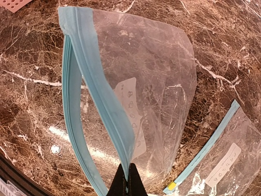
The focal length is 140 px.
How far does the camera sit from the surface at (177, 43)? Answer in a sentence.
The surface at (177, 43) lies at roughly 21.0 cm from the camera.
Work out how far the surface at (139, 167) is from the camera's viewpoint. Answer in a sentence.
The depth of the surface at (139, 167) is 20.4 cm.
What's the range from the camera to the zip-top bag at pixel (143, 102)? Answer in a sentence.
The zip-top bag at pixel (143, 102) is at a depth of 21.1 cm.
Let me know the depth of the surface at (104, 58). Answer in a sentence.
From where the picture was taken, the surface at (104, 58) is about 21.8 cm away.
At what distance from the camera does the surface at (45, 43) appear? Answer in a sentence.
The surface at (45, 43) has a depth from the camera of 22.1 cm.
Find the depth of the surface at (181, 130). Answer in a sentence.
From where the picture was taken, the surface at (181, 130) is about 20.2 cm away.
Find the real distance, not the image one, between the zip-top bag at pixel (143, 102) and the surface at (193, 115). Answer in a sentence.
The distance of the zip-top bag at pixel (143, 102) from the surface at (193, 115) is about 8.3 cm.
